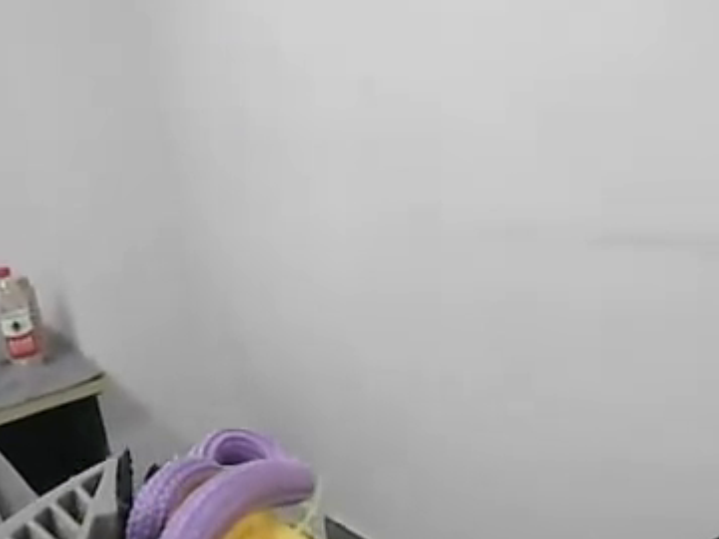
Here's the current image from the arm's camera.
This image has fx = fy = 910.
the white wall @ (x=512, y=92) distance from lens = 104.3 cm.
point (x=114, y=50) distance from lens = 179.1 cm.
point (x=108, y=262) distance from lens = 196.8 cm.
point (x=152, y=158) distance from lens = 183.8 cm.
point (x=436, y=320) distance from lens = 127.0 cm.
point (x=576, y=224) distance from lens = 101.5 cm.
